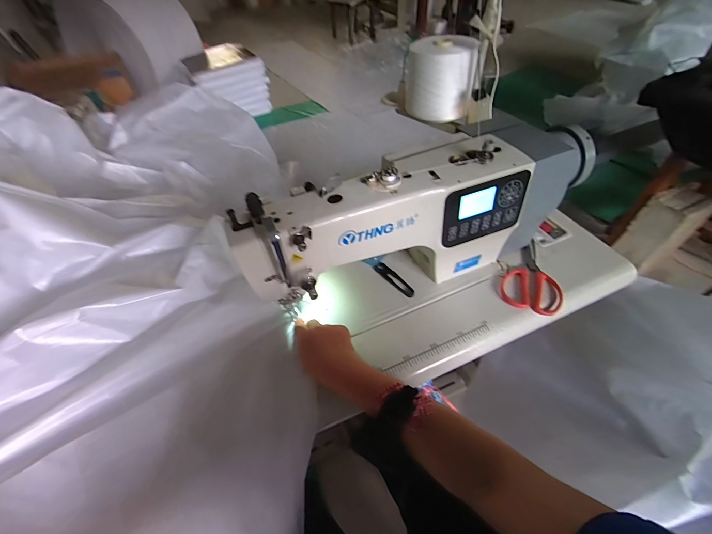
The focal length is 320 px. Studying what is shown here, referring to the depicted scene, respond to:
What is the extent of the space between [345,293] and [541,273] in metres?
0.381

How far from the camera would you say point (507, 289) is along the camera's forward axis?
1.933 feet

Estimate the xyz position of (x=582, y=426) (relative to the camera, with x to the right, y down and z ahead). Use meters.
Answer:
(0.509, 0.360, 0.709)

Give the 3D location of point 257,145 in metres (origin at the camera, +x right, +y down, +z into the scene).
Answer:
(-0.496, -0.610, 1.581)

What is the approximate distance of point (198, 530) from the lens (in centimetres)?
39.5

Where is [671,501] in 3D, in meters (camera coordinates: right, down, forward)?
(0.553, 0.411, 0.553)

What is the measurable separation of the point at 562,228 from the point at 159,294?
0.783 m

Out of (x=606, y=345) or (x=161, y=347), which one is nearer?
(x=161, y=347)

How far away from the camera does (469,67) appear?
73.4 centimetres

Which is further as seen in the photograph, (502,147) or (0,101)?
(0,101)

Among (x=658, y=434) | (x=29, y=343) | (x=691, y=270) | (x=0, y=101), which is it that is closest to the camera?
(x=29, y=343)

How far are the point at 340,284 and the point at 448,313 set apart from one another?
0.217 m

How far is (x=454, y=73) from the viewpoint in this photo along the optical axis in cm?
74.5

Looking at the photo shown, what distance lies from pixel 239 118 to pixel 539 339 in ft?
4.994

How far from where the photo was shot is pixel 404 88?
0.908 m

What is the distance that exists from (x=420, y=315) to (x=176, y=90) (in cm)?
156.9

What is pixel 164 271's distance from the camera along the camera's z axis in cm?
59.0

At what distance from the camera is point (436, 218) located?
0.477 m

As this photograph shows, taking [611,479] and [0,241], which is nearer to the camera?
[0,241]

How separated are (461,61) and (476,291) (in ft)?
1.714

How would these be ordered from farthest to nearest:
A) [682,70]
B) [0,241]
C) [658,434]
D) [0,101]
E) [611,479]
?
[682,70] → [0,101] → [611,479] → [658,434] → [0,241]

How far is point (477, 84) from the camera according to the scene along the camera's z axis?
737mm

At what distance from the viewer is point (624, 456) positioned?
0.648 metres
